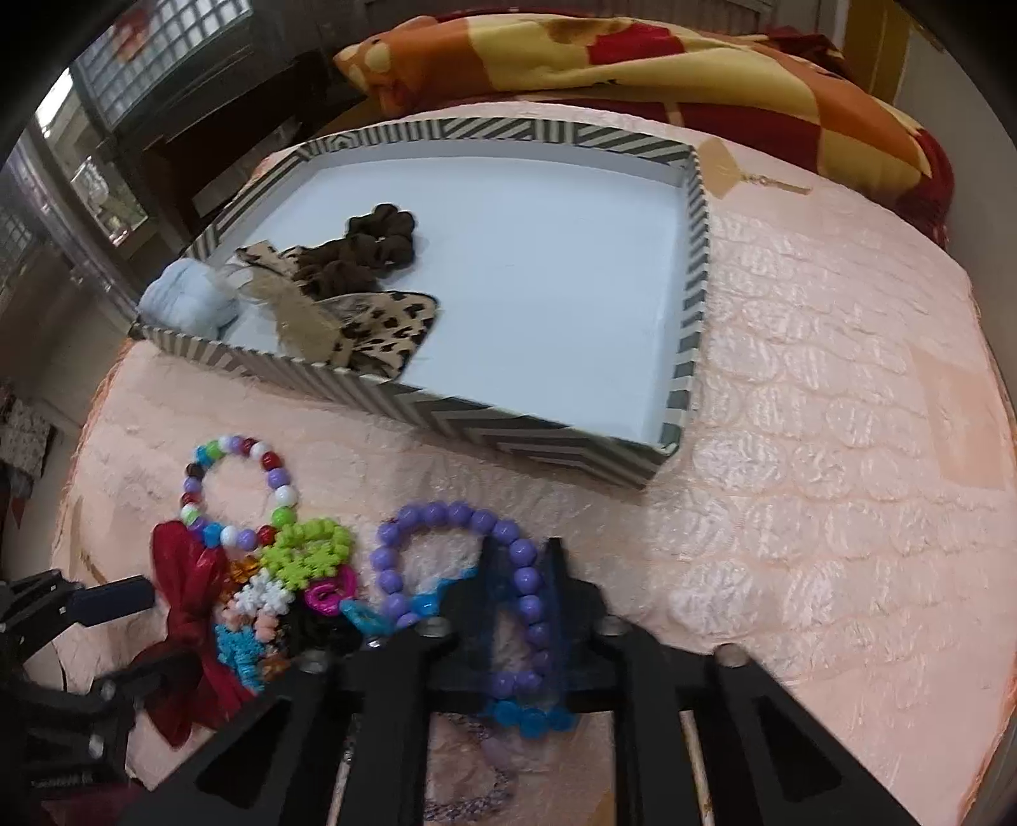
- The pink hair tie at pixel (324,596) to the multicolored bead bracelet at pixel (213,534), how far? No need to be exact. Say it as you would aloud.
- six centimetres
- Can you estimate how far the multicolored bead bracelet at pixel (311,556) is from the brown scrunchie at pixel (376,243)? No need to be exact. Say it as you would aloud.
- fifteen centimetres
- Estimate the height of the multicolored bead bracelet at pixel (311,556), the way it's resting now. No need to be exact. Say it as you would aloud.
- two centimetres
